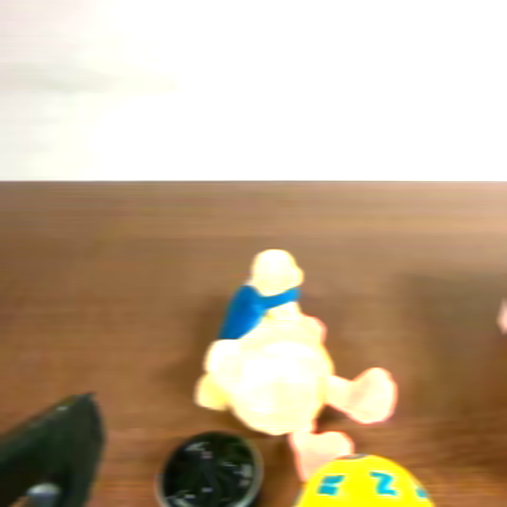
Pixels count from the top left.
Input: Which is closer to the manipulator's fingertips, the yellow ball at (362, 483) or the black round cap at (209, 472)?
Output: The yellow ball
